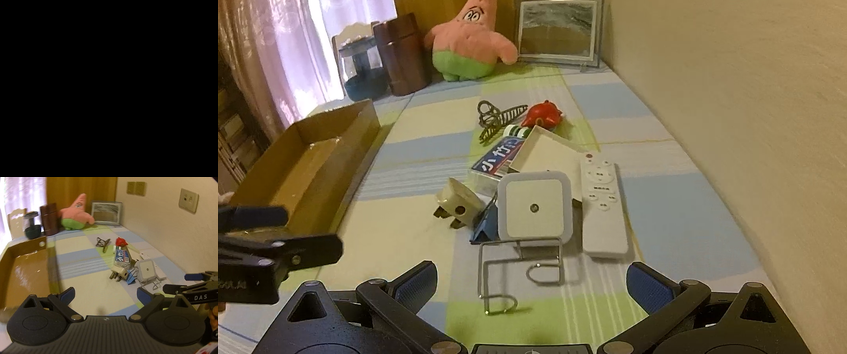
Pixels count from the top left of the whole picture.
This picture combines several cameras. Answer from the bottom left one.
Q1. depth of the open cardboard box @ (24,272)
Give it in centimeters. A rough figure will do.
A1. 29

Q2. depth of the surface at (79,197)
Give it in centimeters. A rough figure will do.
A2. 53

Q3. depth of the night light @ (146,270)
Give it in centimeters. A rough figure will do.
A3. 29

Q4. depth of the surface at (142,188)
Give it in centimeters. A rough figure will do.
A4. 43

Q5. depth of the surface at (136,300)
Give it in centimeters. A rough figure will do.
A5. 25

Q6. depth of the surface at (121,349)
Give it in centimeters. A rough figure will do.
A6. 3

